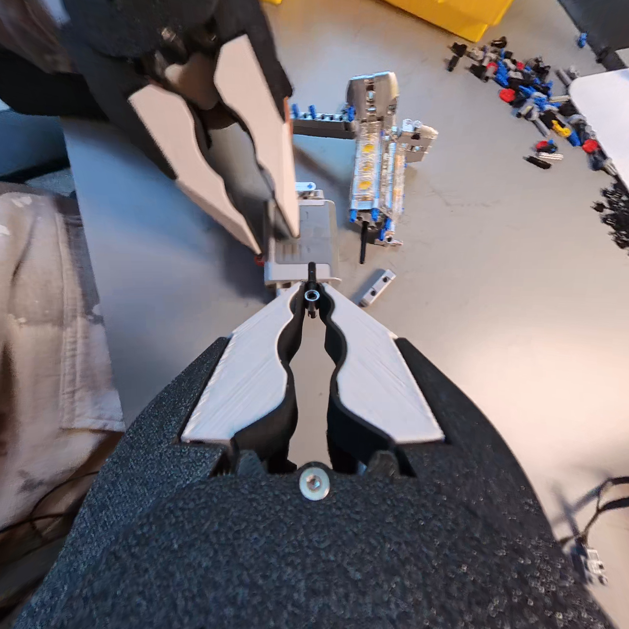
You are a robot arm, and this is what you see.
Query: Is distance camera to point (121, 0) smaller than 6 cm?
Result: No
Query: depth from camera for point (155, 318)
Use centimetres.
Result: 20.1
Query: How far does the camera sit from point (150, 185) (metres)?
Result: 0.225
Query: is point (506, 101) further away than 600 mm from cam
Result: No
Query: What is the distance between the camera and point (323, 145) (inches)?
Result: 9.9
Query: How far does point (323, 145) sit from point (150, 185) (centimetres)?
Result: 15.9
